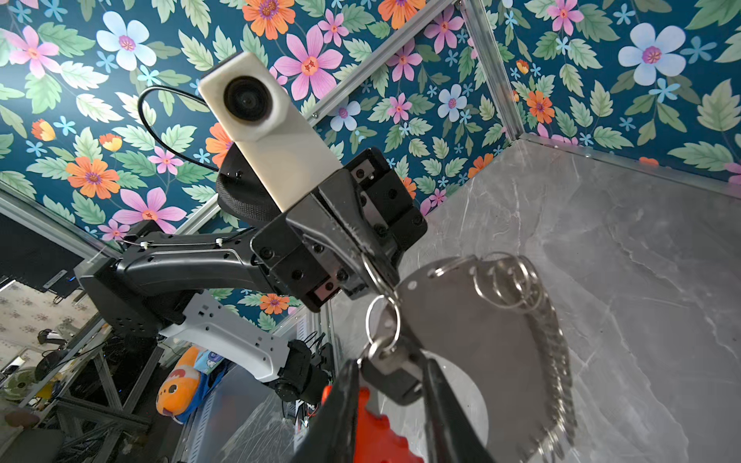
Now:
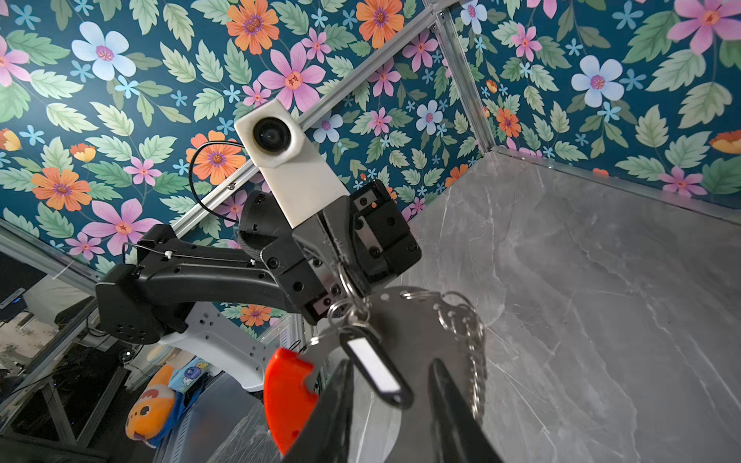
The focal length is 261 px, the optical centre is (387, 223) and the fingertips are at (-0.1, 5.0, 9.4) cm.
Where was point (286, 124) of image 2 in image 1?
[266, 86]
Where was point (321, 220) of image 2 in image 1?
[320, 201]
